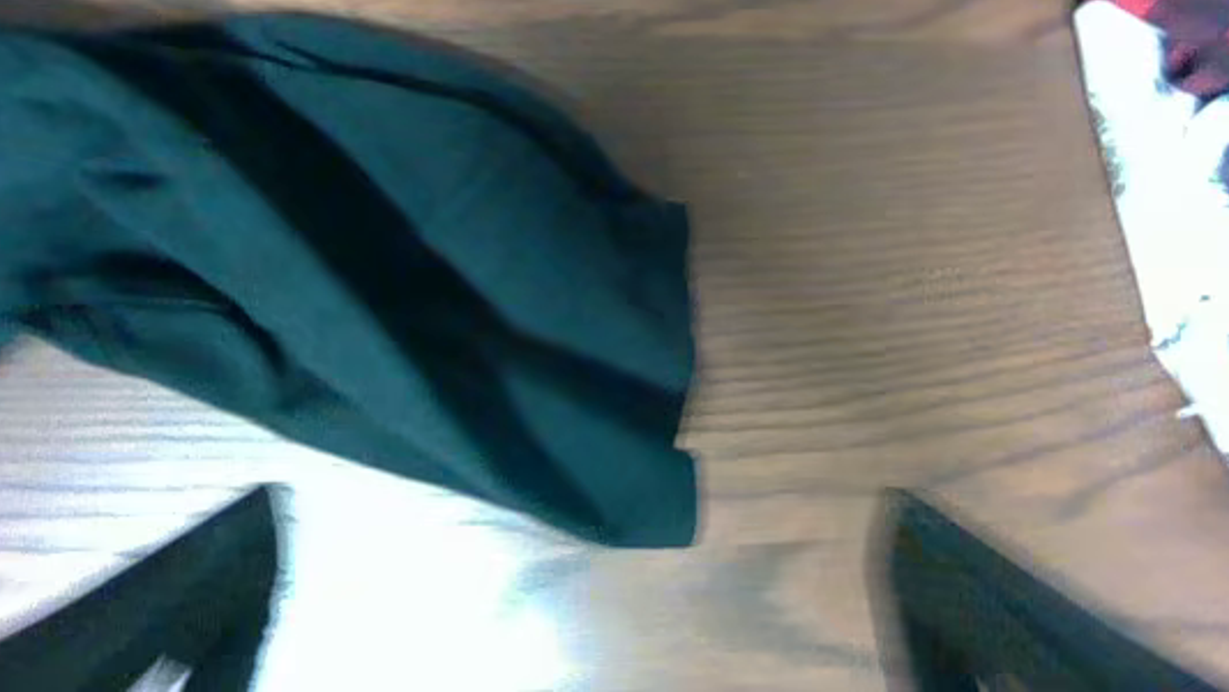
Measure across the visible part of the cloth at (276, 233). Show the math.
Real span ≈ 13.3 cm
Opposite edges: (255, 418), (301, 17)
Span in the image = sqrt((301 - 255)^2 + (418 - 17)^2) = 404 px
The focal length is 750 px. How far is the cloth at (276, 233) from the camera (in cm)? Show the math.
Depth = focal length * real span / span in the image = 750 * 13.3 / 404 = 24.7 cm
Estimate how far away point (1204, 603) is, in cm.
27.7
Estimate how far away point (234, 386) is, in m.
0.24
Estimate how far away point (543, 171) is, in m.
0.25
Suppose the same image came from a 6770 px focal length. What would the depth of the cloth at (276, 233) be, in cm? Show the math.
Depth = focal length * real span / span in the image = 6770 * 13.3 / 404 = 222.9 cm
